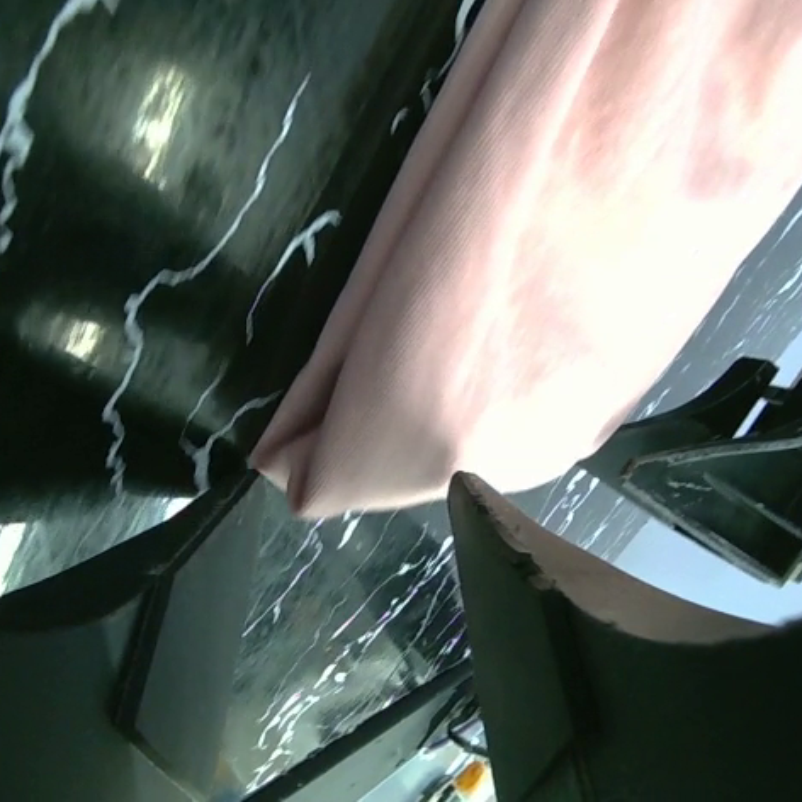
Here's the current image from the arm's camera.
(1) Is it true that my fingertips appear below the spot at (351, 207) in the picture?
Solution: yes
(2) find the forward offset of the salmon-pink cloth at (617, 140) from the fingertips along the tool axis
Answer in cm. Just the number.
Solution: 4.4
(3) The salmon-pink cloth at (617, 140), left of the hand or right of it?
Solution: right
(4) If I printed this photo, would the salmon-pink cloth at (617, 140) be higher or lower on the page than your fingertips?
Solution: higher
